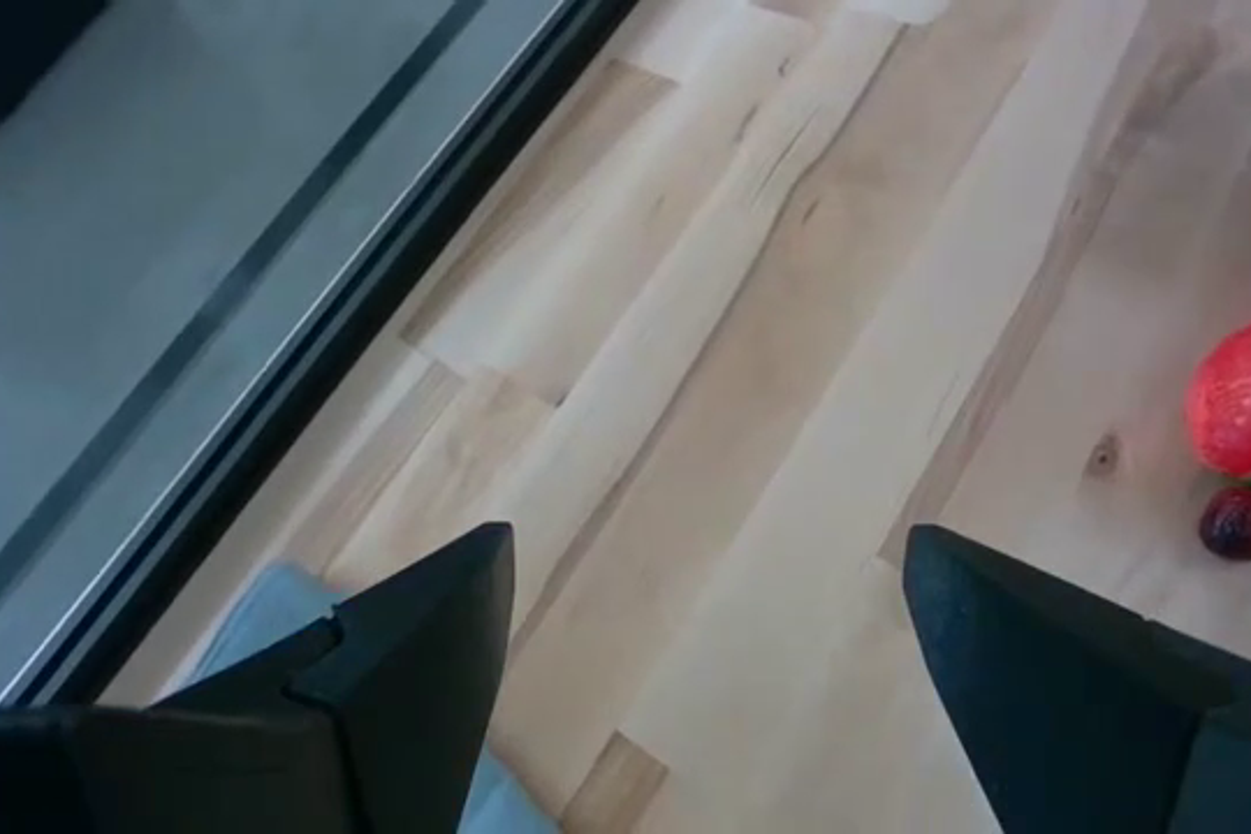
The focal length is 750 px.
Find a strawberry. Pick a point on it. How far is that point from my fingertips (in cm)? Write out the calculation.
Where the fingertips would meet: at (713, 556), depth ≈ 11.0 cm
Strawberry: at (1231, 415), depth ≈ 21.6 cm
Ahead = object depth - fingertip depth = 21.6 - 11.0 = 10.6 cm
Right of the fingertips ≈ 16.1 cm
Down from the fingertips ≈ -2.2 cm
Distance = sqrt(ahead^2 + right^2 + down^2) = sqrt(10.6^2 + 16.1^2 + (-2.2)^2) = 19.4 cm
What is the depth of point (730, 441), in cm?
28.2
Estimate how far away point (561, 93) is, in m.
0.365
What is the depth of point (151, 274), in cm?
181.6
